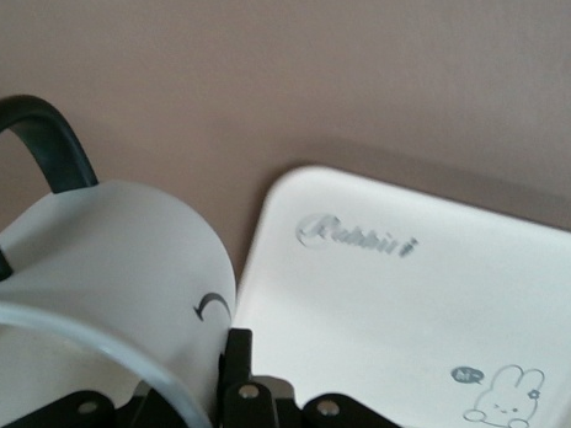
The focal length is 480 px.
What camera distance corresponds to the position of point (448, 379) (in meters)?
0.405

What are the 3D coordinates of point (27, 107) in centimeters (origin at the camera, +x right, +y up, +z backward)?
(-6.7, 2.8, -11.9)

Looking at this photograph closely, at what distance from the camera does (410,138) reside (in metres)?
0.329

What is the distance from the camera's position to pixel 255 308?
14.32 inches

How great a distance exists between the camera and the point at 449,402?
1.360 ft

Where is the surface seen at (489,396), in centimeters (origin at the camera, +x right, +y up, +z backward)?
(16.9, -15.2, -41.5)

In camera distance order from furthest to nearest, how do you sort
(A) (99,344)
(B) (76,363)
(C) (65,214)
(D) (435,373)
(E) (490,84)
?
(D) (435,373) > (E) (490,84) > (B) (76,363) > (C) (65,214) > (A) (99,344)

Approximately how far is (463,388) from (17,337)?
1.186 ft

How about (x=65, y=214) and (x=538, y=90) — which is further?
(x=538, y=90)

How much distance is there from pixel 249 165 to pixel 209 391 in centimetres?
22.2

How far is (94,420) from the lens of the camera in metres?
0.107

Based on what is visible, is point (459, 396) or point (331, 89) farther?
point (459, 396)

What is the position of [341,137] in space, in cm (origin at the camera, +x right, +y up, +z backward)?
(3.7, 5.2, -32.4)

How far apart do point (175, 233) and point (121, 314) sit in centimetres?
4.8

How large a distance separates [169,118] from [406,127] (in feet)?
0.523

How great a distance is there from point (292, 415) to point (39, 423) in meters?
0.059

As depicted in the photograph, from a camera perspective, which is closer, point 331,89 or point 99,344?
point 99,344

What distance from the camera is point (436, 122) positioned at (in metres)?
0.327

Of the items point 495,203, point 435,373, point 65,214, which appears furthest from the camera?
point 435,373

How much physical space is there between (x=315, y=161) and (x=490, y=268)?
0.159m

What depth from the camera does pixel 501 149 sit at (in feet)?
1.107

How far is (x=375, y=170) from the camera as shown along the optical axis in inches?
13.20

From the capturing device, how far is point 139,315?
10.6 cm
